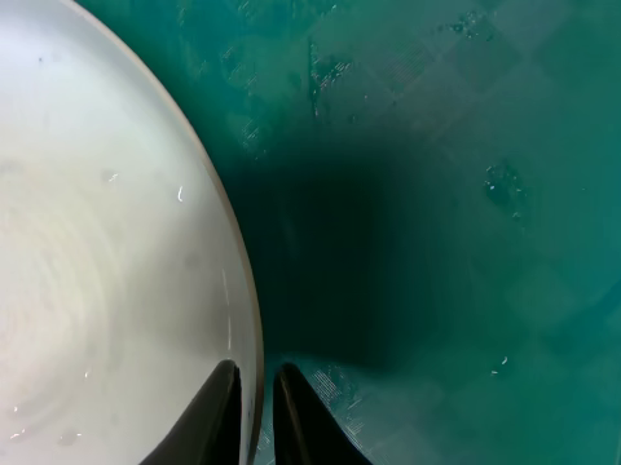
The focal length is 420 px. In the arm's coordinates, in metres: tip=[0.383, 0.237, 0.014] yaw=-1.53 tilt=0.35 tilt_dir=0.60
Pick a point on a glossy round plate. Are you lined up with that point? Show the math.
Glossy round plate: at (39, 233)
Going straight down, the gripper lands at: (264, 359)
Offset right in the picture ≈ -0.065 m
Offset up in the picture ≈ 0.031 m
Picture right, in the arm's axes = (cos(yaw), sin(yaw)) = (cos(-1.53), sin(-1.53)) = (0.041, -0.999)
Picture up, in the arm's axes = (-sin(yaw), cos(yaw)) = (0.999, 0.041)
Move = offset right × picture right + offset up × picture up = -0.065 × (0.041, -0.999) + 0.031 × (0.999, 0.041) = (0.028, 0.066) m
New position = tip + move = (0.383, 0.237) + (0.028, 0.066) = (0.411, 0.303) m
Distance to move = √(0.028² + 0.066²) = 0.072 m
Lined up (within 0.02 m)? 0.072 ≥ 0.02, so no
